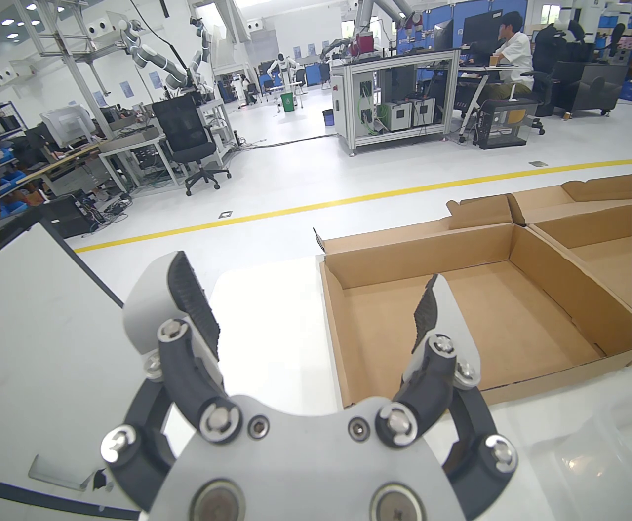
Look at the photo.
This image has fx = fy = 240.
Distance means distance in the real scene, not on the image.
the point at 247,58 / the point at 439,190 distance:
536 cm.
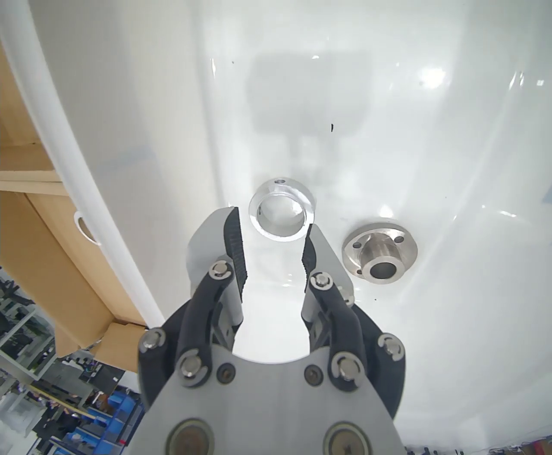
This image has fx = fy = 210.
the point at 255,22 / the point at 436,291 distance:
25 cm.
